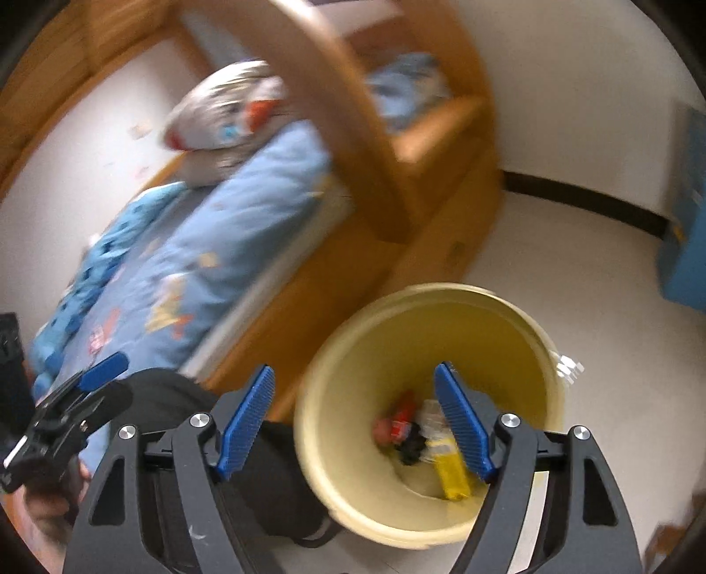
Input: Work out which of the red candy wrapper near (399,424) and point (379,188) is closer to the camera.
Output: point (379,188)
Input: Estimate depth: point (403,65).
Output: roughly 41.2 centimetres
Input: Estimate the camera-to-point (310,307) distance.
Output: roughly 34.7 centimetres
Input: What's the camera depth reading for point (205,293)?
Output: roughly 29.5 centimetres
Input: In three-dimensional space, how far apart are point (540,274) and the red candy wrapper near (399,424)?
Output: roughly 48.7 centimetres
